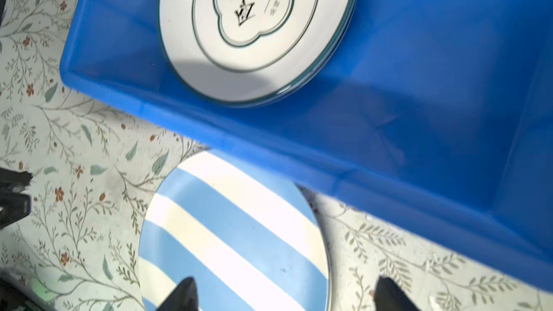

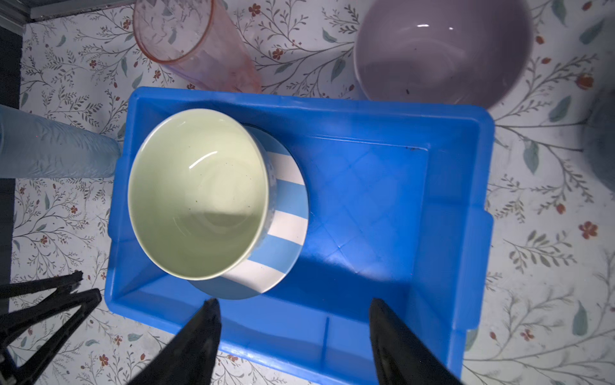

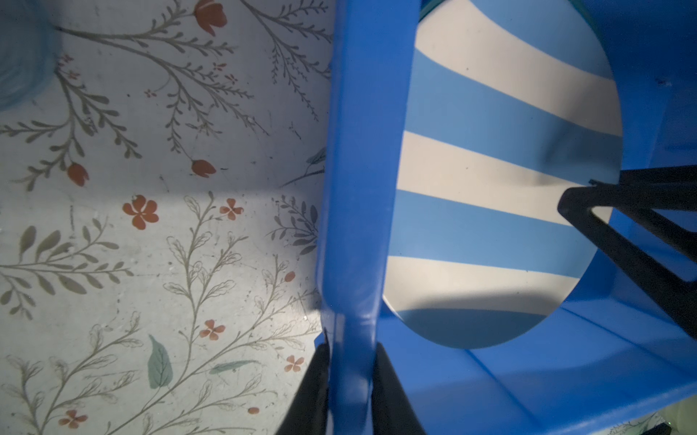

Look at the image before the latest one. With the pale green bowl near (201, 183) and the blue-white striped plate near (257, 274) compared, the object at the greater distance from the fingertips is the pale green bowl.
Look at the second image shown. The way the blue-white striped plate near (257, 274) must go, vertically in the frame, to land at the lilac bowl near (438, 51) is up.
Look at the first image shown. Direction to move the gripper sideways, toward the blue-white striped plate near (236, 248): left.
